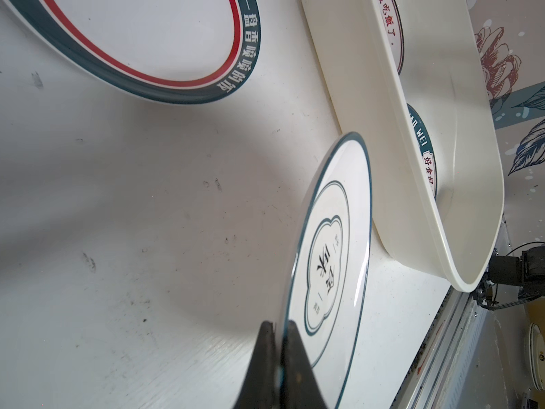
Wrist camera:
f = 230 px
Input: Could you check if the spot at pixel column 258, row 102 is closer to the camera than 20 in?
Output: Yes.
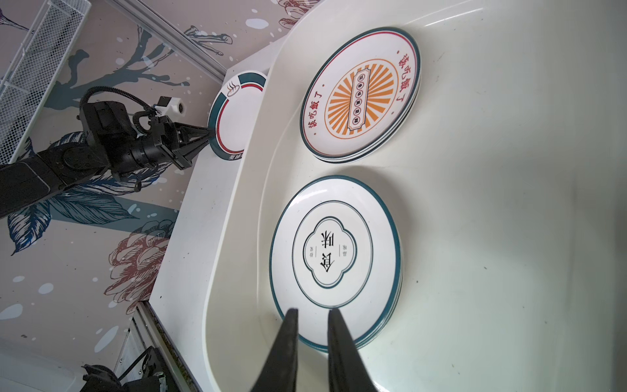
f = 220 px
Input: Could you check if the spot at pixel column 271, row 217 is closer to the camera than 30 in?
Output: Yes.
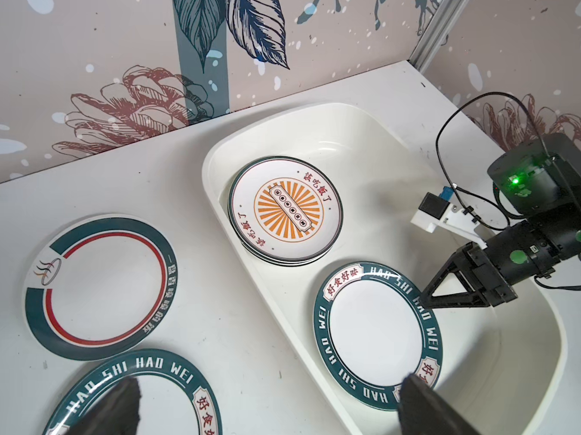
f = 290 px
Input: Could you check if the spot at pixel column 516, row 104 is closer to the camera than 45 in?
Output: Yes.
